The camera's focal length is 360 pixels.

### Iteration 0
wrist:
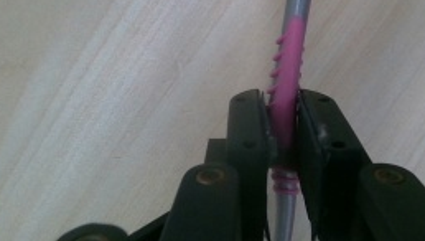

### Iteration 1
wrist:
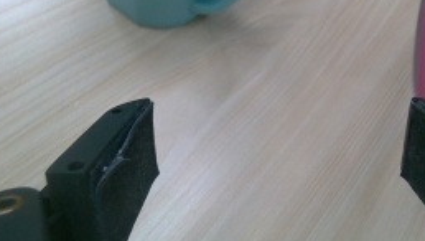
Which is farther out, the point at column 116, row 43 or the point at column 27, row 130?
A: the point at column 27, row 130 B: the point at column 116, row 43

B

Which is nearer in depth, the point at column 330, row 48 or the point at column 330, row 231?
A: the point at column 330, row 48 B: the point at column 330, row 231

B

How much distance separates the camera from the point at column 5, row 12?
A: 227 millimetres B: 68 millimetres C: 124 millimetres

A

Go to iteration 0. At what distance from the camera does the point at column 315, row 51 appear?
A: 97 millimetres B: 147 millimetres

B

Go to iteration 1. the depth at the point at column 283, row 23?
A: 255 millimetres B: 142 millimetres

A

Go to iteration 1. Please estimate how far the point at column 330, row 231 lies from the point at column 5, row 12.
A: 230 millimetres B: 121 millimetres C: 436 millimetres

A

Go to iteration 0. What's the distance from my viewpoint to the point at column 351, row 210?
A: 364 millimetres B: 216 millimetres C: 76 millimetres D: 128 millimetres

C

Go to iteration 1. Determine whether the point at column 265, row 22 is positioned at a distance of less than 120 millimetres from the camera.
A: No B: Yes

A

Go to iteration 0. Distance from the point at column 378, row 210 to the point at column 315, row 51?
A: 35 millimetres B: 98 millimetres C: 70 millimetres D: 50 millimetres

B

